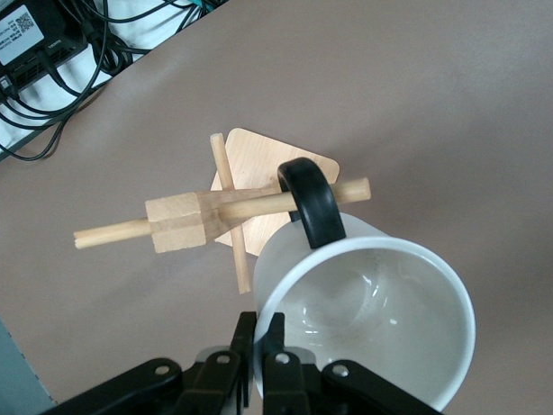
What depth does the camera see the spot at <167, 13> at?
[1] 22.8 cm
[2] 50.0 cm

2

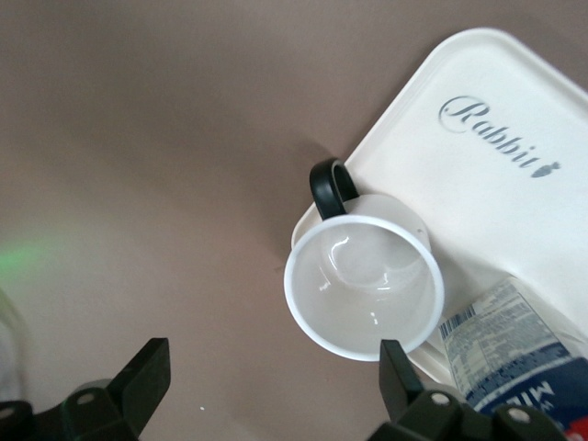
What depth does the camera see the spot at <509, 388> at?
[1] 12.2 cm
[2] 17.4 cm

2

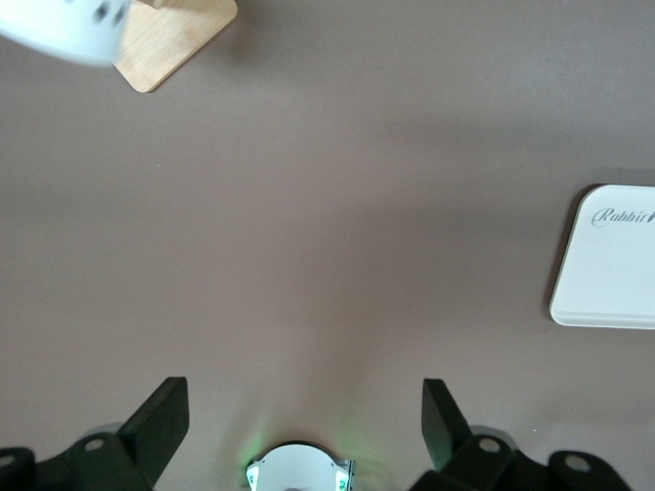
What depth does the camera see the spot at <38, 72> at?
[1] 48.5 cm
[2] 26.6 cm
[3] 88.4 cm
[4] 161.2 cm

1

